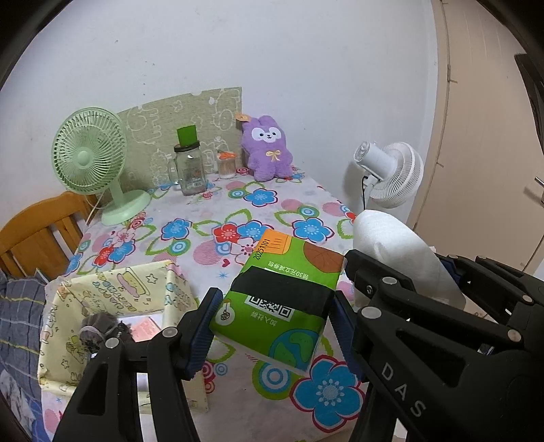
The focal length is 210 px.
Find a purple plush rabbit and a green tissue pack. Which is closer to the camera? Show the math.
Purple plush rabbit: pixel (267, 150), depth ≈ 56.1 cm
Green tissue pack: pixel (282, 299), depth ≈ 9.9 cm
Compare the depths: 9.9 < 56.1
Closer to the camera: green tissue pack
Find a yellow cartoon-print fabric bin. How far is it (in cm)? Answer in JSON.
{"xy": [112, 299], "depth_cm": 20.8}
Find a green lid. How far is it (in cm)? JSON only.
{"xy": [187, 136], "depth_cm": 45.1}
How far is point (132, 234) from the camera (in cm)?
41.3
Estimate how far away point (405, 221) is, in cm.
123.2
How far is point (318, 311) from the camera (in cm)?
9.6
